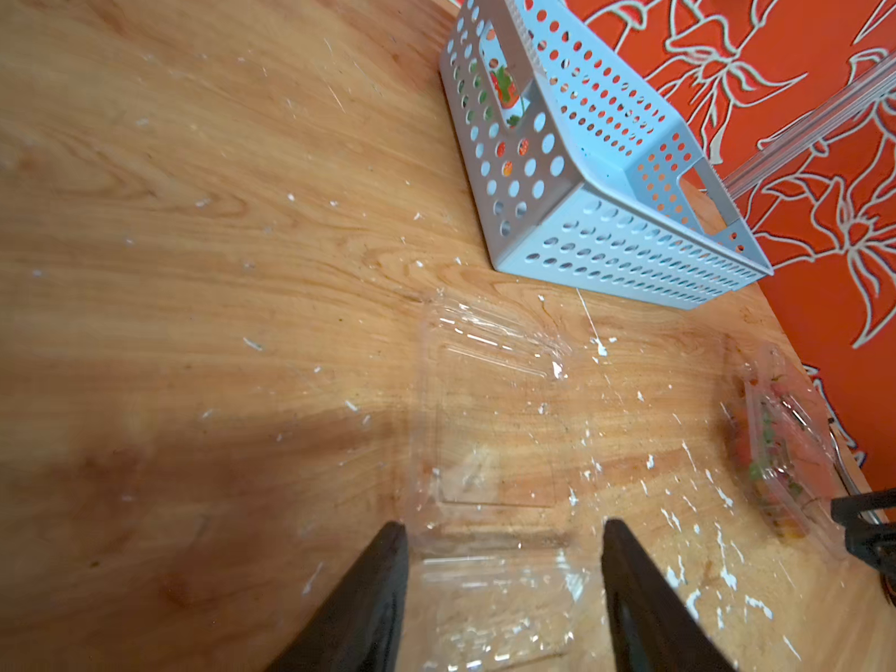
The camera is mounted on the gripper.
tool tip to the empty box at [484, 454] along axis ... 0.07 metres.
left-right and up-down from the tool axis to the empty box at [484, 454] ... 0.01 metres left; 0.04 metres down.
